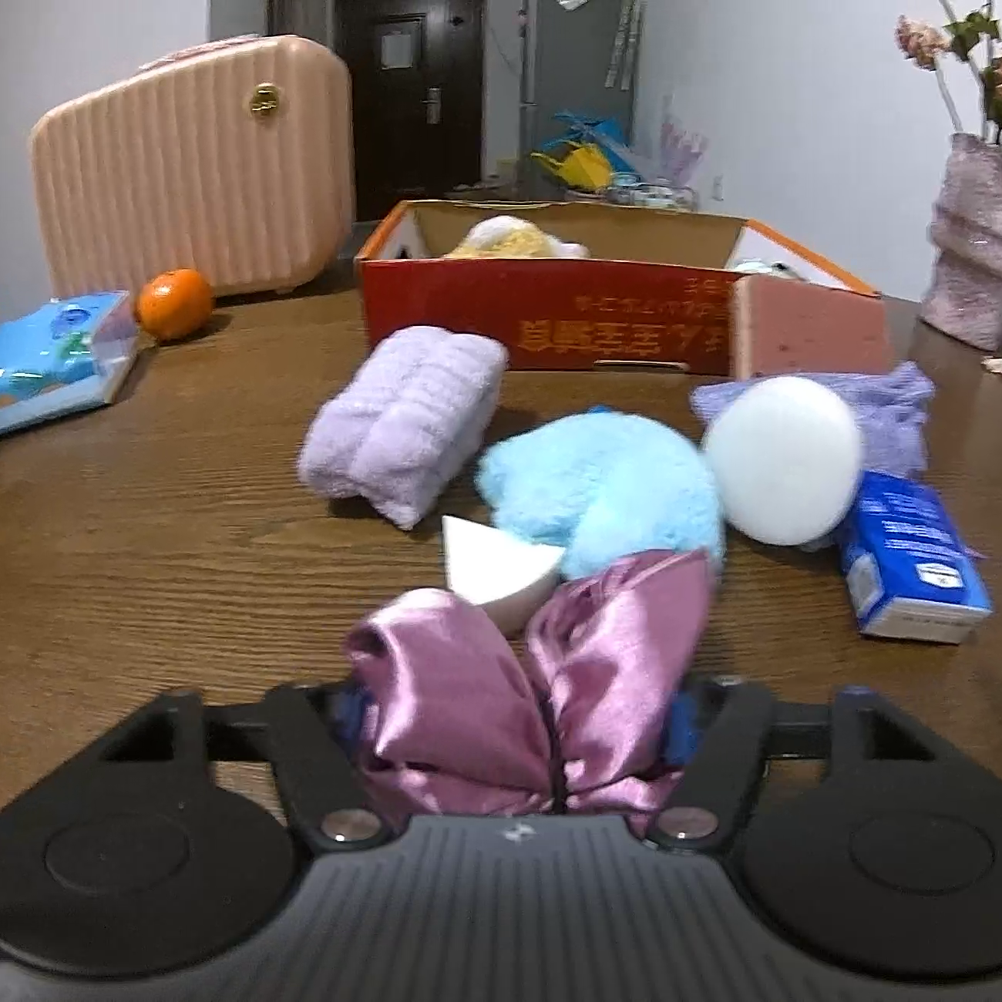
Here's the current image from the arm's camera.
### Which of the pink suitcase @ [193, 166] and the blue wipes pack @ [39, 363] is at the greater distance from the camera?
Of the two, the pink suitcase @ [193, 166] and the blue wipes pack @ [39, 363], the farther is the pink suitcase.

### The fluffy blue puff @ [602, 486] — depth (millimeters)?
From the viewpoint of this photo, the fluffy blue puff @ [602, 486] is 191 mm away.

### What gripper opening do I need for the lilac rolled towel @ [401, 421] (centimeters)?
The lilac rolled towel @ [401, 421] is approximately 5.9 cm in width.

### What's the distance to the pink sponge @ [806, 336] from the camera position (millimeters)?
The distance between the lens and the pink sponge @ [806, 336] is 273 mm.

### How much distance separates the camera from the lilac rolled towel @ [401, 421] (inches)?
From the lens, the lilac rolled towel @ [401, 421] is about 8.0 in away.

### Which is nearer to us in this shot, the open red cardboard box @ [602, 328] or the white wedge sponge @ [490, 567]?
In this photo, of the open red cardboard box @ [602, 328] and the white wedge sponge @ [490, 567], the one closer to the camera is the white wedge sponge.

